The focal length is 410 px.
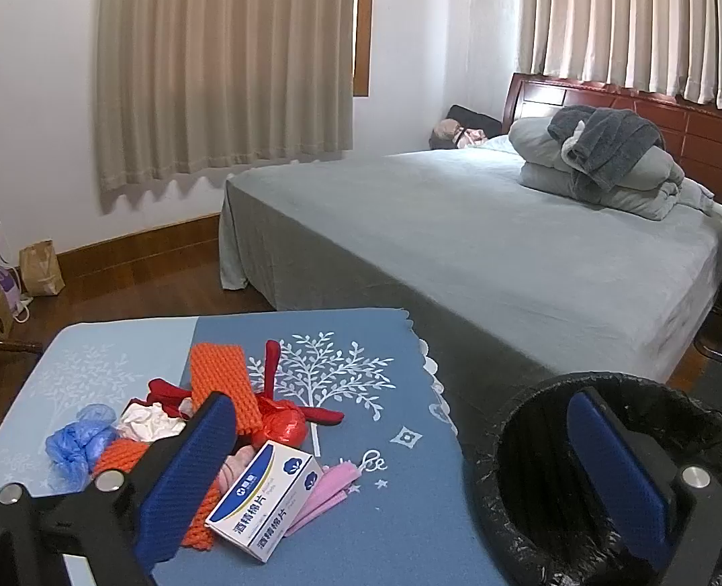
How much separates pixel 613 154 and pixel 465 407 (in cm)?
111.2

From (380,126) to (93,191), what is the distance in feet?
6.224

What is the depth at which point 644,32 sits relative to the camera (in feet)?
5.331

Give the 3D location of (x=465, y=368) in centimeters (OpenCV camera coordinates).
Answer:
(20.5, 15.2, 78.8)

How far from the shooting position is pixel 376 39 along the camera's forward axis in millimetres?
2377

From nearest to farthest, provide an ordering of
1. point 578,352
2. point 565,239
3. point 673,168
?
point 578,352 < point 565,239 < point 673,168

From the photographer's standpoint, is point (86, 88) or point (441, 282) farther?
point (86, 88)

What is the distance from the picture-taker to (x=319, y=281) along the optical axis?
1.225 m

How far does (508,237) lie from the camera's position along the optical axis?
106.2 cm

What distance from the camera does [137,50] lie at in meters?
1.539

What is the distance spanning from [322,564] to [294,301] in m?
1.158

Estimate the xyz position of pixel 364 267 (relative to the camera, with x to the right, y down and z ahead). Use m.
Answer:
(0.008, -0.062, 1.009)

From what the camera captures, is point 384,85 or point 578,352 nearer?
point 578,352

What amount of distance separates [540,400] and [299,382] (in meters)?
0.290

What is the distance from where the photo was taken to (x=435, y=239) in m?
1.035

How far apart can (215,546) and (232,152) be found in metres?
2.137

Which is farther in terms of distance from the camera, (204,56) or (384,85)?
(384,85)

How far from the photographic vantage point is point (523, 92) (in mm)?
2493

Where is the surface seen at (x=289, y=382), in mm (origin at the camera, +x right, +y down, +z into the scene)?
(-89, 111, 497)

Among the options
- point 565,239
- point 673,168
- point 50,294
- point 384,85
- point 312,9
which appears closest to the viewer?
point 565,239

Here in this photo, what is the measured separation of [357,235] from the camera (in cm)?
110.1

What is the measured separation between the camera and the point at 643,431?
422 millimetres

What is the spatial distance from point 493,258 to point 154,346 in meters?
0.742
